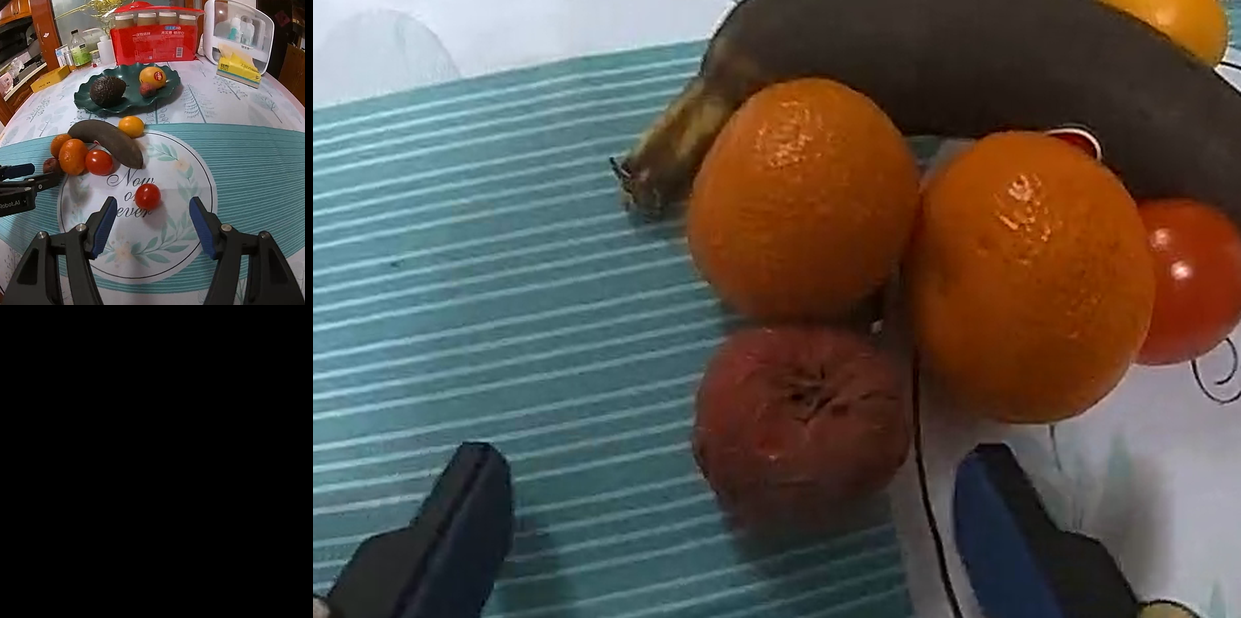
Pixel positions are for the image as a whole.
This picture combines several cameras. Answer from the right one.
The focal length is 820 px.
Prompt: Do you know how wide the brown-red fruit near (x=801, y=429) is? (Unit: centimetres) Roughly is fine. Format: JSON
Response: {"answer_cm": 3}

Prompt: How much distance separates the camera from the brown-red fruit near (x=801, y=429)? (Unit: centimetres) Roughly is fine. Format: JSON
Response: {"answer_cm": 11}

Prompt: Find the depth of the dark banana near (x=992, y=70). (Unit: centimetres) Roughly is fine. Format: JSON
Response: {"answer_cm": 14}

